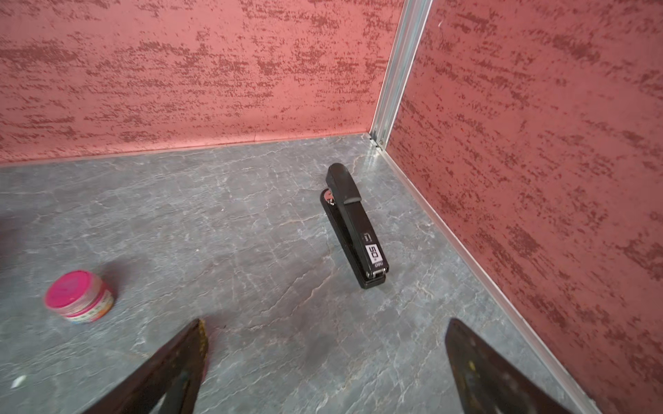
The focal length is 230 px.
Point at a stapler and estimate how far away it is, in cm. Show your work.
Location: (355, 229)
Opposite edges: (327, 171), (380, 284)
Apparent span = √((380 - 327)² + (284 - 171)²) = 125 px
True span ≈ 14.8 cm
Depth = focal length × true span / apparent span = 230 × 14.8 / 125 = 27.2 cm
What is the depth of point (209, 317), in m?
0.229
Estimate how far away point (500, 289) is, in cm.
34.3
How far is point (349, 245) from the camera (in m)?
0.299
